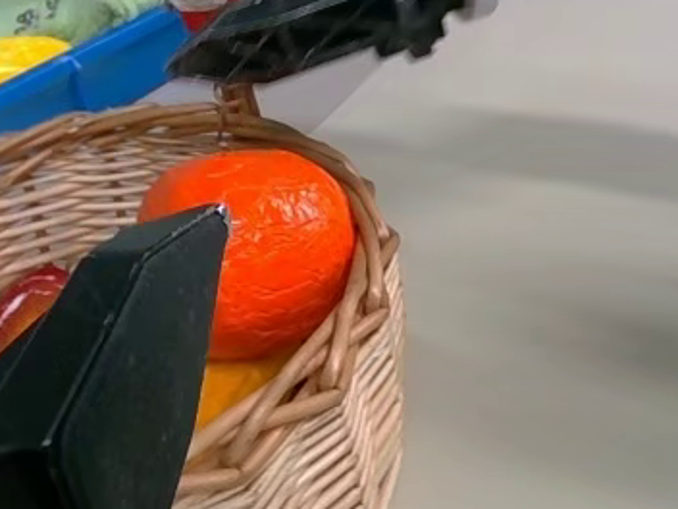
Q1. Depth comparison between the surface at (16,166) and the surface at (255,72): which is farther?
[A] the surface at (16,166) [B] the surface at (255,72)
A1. [A]

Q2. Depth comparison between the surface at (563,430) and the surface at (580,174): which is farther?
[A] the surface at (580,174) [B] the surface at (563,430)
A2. [A]

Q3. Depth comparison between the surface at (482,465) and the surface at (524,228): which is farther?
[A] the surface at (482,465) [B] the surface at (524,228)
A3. [B]

